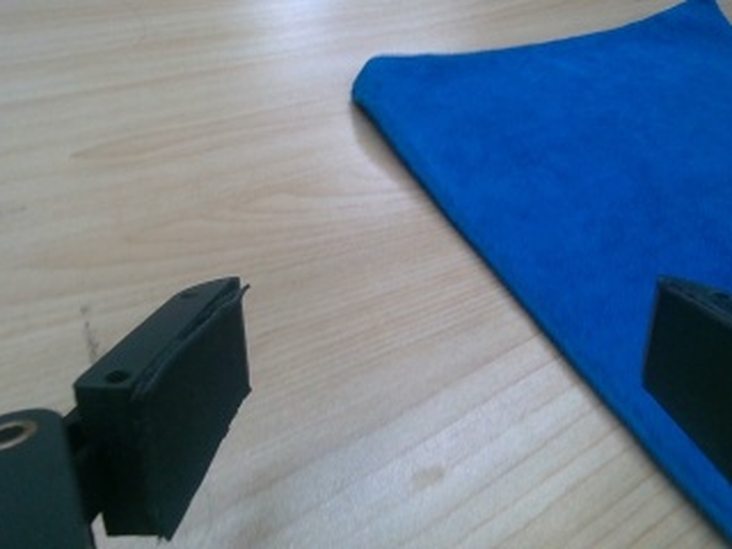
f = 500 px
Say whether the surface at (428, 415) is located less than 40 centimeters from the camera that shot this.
Yes
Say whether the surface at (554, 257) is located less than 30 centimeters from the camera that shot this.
Yes
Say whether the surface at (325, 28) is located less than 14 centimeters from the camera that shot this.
No
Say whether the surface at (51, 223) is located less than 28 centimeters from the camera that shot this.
Yes
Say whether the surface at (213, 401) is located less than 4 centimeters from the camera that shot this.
No
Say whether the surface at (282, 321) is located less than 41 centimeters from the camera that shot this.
Yes
